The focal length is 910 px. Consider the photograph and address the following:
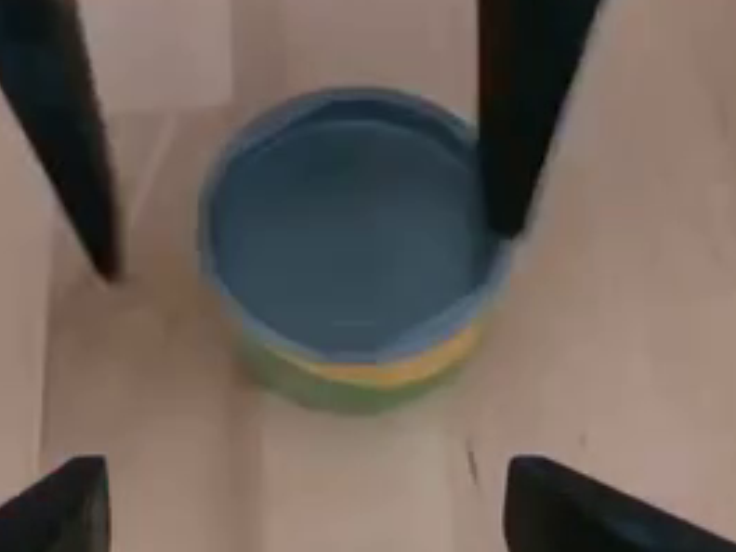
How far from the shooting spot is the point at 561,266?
218mm

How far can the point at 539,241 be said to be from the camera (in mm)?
221

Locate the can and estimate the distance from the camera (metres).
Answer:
(352, 246), 0.184 metres

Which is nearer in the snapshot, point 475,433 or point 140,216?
point 475,433

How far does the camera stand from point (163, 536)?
188 mm

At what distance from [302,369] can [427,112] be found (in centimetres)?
5.8

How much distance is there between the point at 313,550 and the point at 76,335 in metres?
0.075

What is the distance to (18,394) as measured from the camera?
20.1cm

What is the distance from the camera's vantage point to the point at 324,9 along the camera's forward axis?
0.250 meters

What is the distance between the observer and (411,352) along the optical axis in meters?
0.172

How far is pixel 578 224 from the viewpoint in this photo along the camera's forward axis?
223 millimetres

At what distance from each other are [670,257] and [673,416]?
1.50 inches

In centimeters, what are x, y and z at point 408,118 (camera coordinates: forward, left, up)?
(19.3, -0.8, 3.2)

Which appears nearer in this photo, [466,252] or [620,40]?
[466,252]

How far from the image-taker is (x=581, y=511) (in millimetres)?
90

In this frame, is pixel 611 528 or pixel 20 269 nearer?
pixel 611 528

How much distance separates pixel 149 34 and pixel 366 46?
59 millimetres

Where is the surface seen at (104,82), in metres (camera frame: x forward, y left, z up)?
(0.239, 0.071, 0.052)
